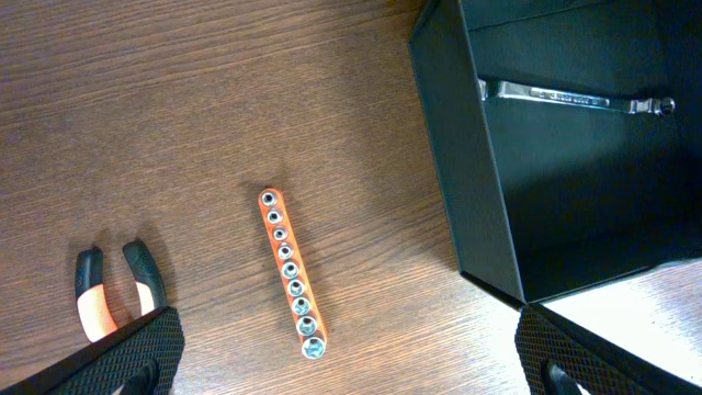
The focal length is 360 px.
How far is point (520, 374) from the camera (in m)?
0.278
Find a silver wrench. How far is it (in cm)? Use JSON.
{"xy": [502, 89], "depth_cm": 25.8}
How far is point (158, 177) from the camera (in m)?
0.251
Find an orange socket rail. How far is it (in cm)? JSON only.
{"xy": [310, 328], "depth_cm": 24.1}
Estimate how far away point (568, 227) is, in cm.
27.5
